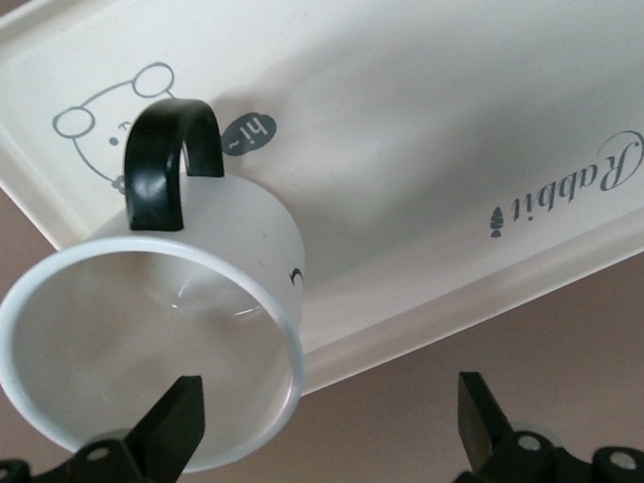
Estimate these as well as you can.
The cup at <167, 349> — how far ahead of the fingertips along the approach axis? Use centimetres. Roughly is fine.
Approximately 3 centimetres

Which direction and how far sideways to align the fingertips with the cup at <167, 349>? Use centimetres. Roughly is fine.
8 centimetres left

